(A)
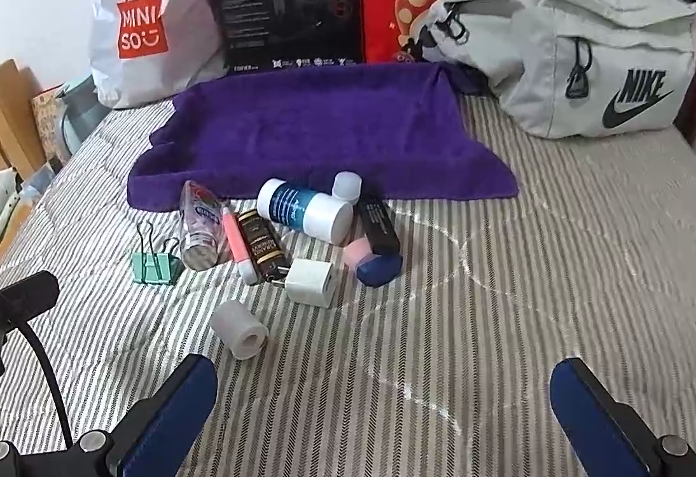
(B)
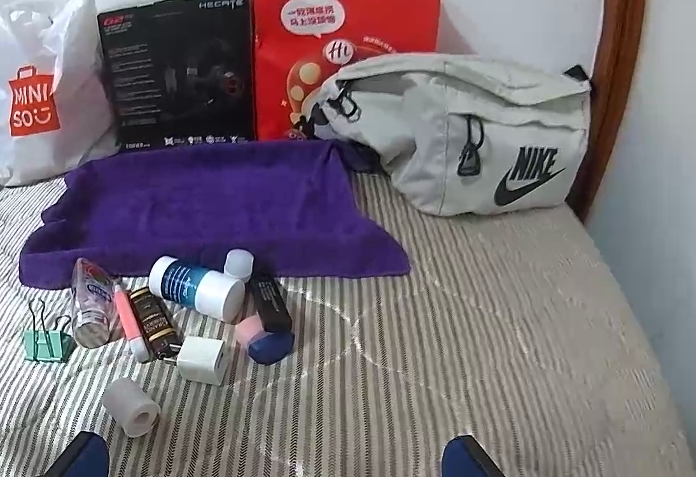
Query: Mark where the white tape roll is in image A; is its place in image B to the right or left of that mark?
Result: Left.
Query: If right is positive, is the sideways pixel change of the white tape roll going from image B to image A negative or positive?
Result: Positive.
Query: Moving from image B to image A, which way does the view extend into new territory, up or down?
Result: Down.
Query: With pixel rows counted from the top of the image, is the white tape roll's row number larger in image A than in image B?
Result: No.
